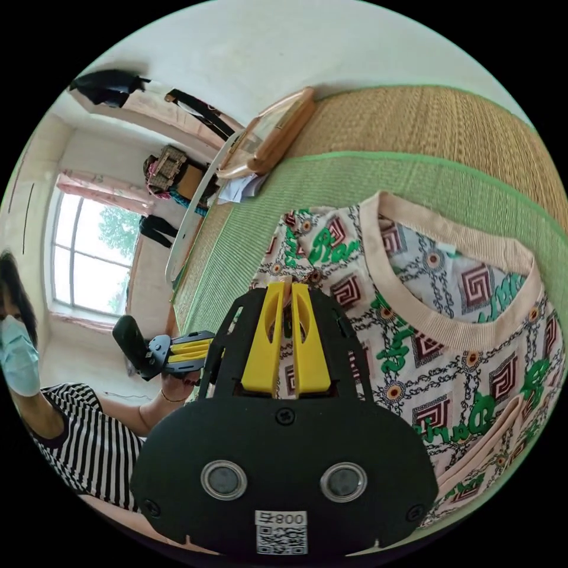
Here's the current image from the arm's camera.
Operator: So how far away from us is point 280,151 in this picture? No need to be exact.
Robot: approximately 37 cm
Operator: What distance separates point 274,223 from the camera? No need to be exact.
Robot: approximately 35 cm
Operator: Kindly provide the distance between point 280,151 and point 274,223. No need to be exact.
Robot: approximately 24 cm
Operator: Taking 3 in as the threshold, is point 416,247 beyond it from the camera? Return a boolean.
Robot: true
